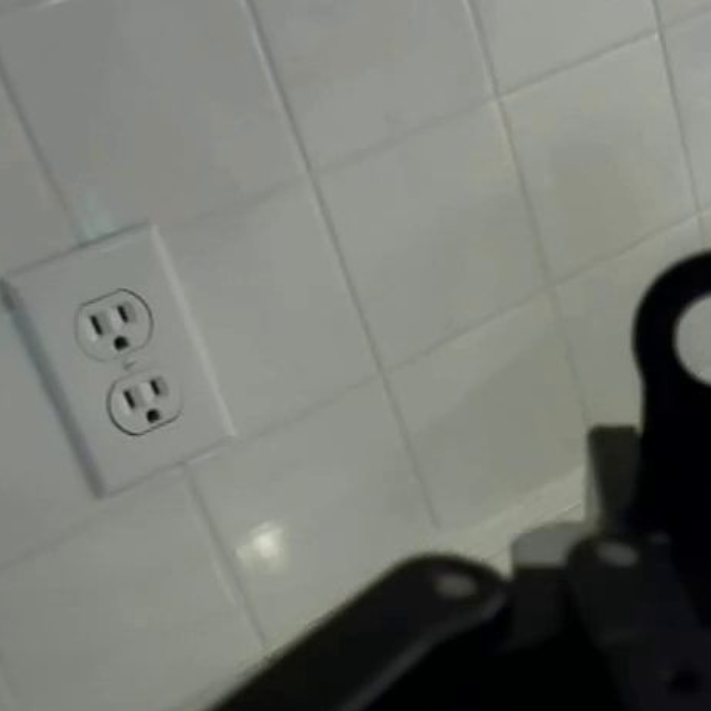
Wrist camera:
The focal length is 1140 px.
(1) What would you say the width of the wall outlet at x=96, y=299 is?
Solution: Approx. 6.9 centimeters
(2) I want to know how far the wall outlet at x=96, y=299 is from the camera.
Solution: Approx. 50.9 centimeters
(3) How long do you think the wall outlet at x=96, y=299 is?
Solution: Approx. 11.2 centimeters
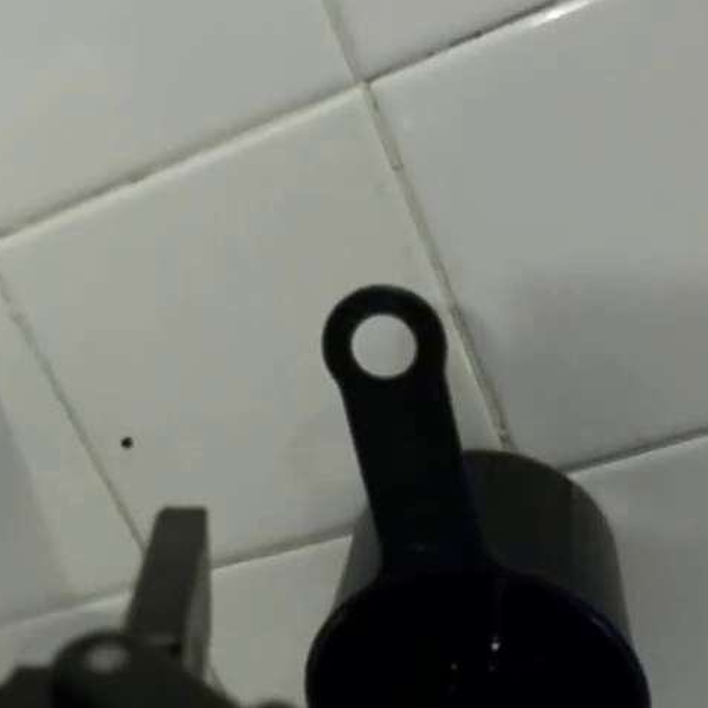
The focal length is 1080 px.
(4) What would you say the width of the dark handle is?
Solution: Approx. 2.1 centimeters
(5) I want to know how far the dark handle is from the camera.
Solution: Approx. 21.4 centimeters
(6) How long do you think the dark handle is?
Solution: Approx. 6.1 centimeters
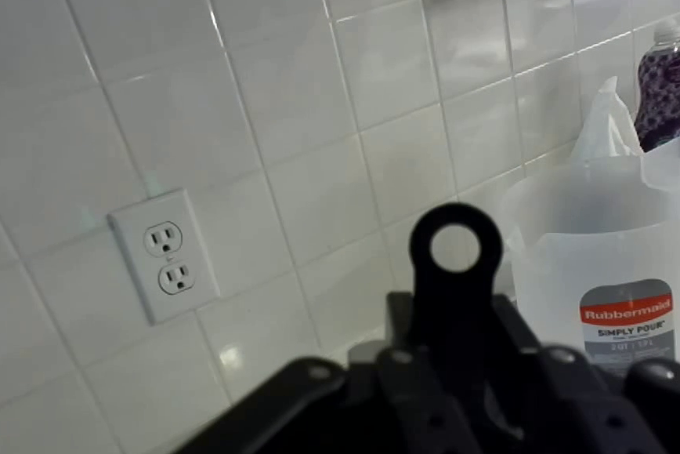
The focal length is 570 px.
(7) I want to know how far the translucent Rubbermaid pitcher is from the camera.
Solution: Approx. 42.6 centimeters
